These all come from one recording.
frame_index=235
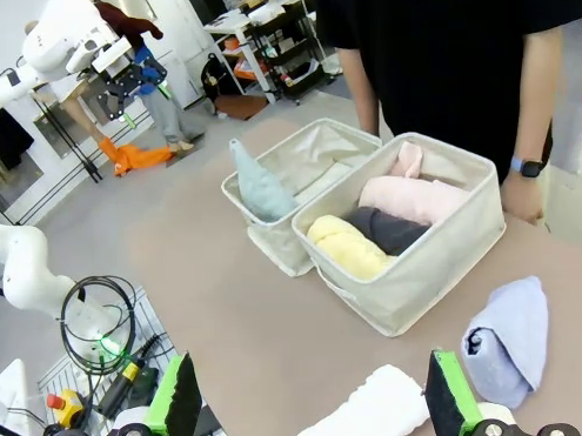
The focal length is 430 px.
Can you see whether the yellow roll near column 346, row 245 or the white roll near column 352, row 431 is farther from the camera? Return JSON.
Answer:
{"value": "yellow roll"}
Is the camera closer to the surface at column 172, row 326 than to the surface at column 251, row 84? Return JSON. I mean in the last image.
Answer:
{"value": true}
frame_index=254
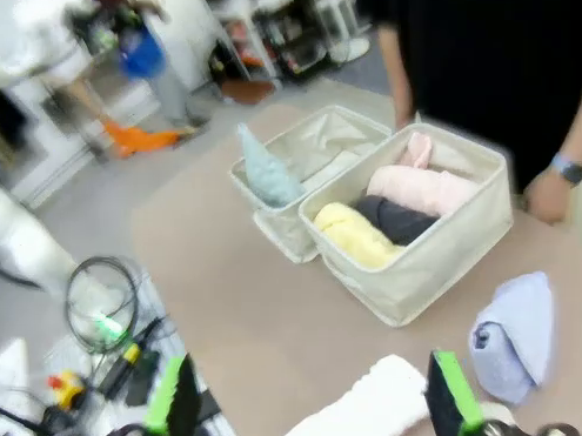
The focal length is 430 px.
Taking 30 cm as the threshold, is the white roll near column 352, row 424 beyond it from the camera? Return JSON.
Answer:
{"value": true}
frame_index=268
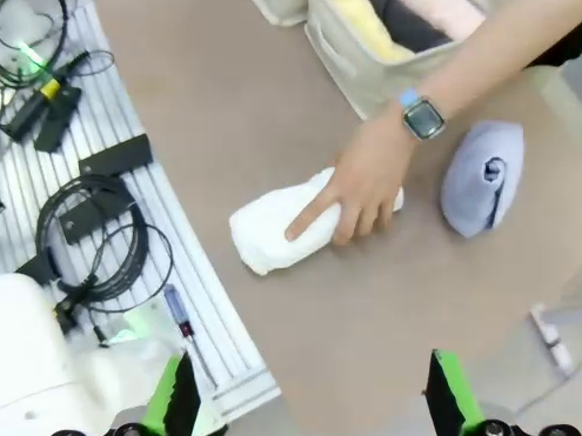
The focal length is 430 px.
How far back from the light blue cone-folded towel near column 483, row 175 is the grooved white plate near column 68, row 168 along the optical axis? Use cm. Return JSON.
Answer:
{"value_cm": 37.9}
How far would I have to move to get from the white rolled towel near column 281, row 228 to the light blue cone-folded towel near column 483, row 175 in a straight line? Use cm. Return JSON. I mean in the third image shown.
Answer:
{"value_cm": 23.3}
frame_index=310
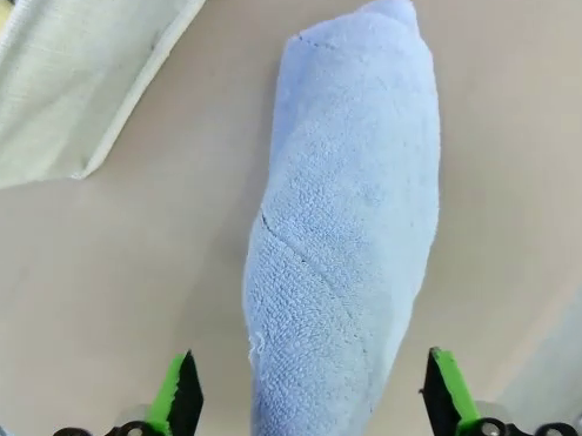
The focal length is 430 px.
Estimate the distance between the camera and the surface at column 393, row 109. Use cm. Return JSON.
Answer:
{"value_cm": 19.1}
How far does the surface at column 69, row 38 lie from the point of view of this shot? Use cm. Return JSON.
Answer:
{"value_cm": 15.2}
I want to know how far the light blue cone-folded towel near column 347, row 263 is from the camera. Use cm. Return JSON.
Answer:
{"value_cm": 15.1}
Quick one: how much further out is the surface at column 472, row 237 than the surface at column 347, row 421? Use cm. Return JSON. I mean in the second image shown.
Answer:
{"value_cm": 10.6}
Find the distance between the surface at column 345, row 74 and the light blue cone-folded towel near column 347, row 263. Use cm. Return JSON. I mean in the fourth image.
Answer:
{"value_cm": 9.5}
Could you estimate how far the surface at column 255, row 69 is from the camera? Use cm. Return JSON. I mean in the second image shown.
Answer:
{"value_cm": 365.9}
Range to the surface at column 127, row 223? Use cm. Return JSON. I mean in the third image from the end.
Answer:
{"value_cm": 296.8}
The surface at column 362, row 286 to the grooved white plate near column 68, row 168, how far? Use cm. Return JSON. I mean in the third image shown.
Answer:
{"value_cm": 61.0}
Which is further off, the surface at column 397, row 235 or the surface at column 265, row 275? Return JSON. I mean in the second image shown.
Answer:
{"value": "surface at column 265, row 275"}
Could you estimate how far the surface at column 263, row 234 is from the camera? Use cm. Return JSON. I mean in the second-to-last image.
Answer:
{"value_cm": 49.3}
